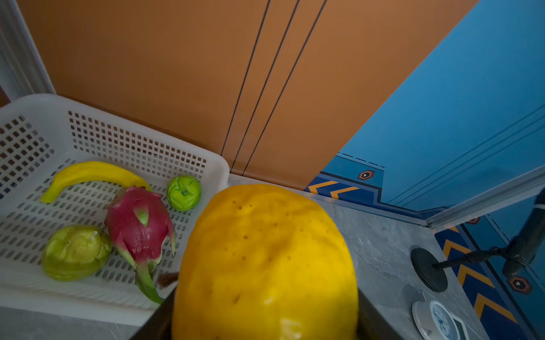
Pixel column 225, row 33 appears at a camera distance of 29.2 cm.
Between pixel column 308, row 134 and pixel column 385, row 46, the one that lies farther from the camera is pixel column 308, row 134.
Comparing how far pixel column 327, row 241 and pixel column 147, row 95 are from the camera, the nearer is pixel column 327, row 241.
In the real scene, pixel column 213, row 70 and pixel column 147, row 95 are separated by 14.4 cm, point to point.
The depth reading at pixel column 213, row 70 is 33.2 cm.
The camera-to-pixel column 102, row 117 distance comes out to 34.3 cm.
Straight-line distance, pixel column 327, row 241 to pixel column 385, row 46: 36.1 cm.
